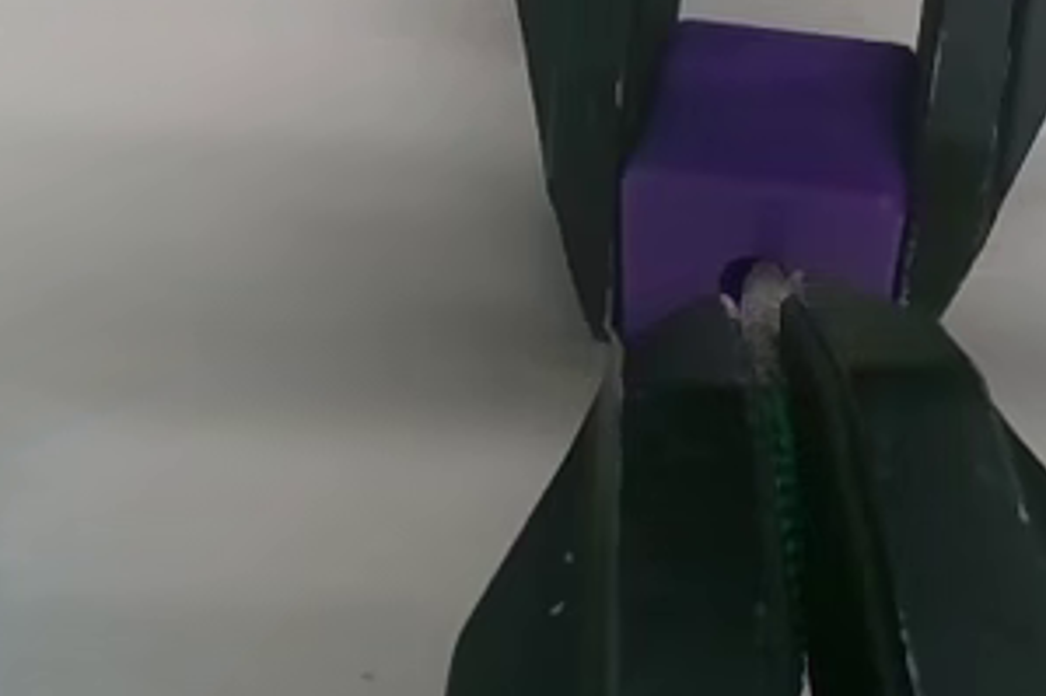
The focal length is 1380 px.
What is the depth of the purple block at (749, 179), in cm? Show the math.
Actual size ~ 2.6 cm
Endpoints: (624, 174), (903, 187)
Size in the image = sqrt((903 - 624)**2 + (187 - 174)**2) = 279 px
Depth = focal length * actual size / size in the image = 1380 * 2.6 / 279 = 12.9 cm
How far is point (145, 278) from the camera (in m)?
0.161
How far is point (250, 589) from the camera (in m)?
0.131
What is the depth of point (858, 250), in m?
0.129
